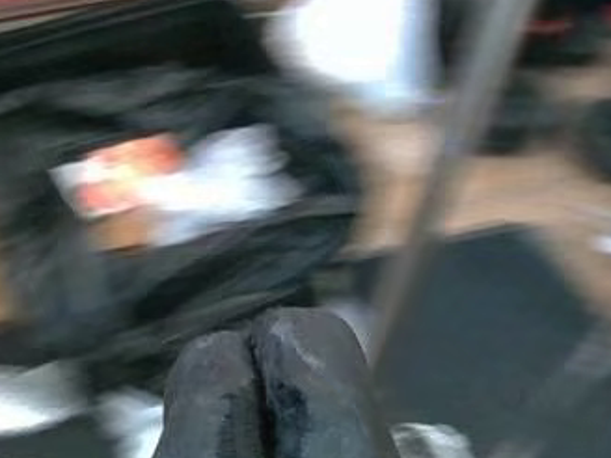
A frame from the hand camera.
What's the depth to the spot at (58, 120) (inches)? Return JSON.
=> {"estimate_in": 37.9}
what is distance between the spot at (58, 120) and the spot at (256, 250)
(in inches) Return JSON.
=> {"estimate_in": 12.4}
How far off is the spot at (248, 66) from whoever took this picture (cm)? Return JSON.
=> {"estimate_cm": 105.7}
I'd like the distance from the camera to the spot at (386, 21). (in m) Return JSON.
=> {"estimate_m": 1.280}
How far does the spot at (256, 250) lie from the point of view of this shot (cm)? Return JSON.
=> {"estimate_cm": 92.3}
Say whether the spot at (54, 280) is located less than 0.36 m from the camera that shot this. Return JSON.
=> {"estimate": false}
